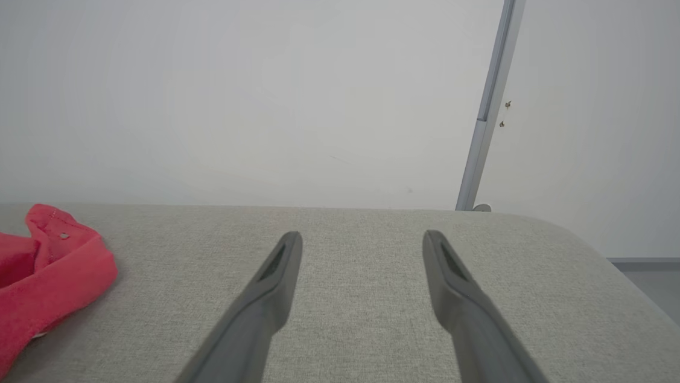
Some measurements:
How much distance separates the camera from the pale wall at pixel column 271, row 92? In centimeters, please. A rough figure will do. 50cm
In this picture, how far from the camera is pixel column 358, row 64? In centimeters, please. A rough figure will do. 48cm
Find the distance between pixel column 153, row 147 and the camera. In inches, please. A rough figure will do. 21in
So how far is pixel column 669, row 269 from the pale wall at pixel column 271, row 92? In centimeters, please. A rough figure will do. 120cm
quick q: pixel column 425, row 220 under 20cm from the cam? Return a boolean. false
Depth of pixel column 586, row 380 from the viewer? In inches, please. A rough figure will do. 8in
